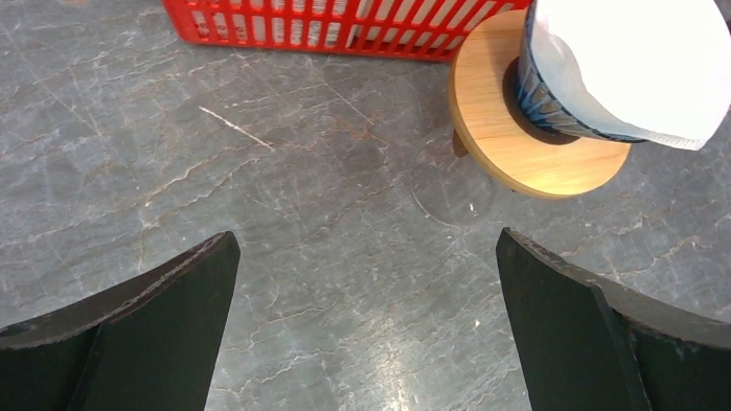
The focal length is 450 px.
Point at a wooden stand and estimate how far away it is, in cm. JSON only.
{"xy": [552, 165], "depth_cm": 25.6}
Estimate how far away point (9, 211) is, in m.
0.31
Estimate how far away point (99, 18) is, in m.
0.36
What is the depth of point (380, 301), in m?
0.36
